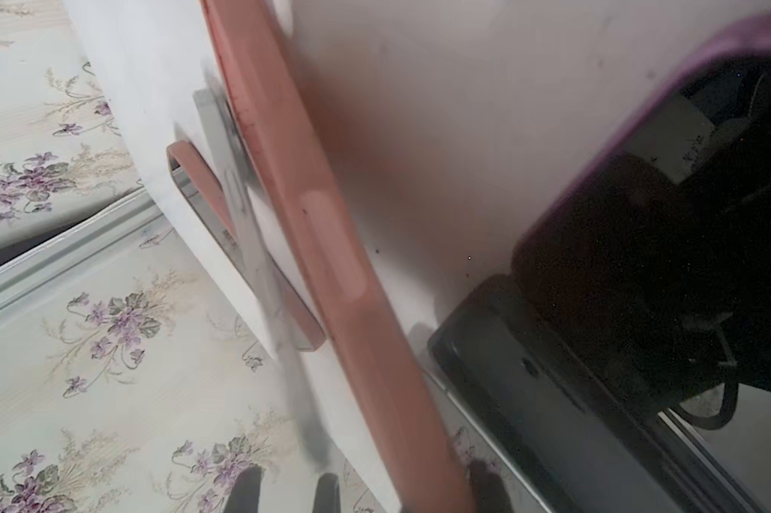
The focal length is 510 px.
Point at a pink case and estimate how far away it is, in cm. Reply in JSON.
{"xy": [296, 171], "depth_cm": 9.9}
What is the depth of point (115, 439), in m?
0.596
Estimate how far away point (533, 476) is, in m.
0.161
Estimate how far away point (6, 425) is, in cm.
56.9
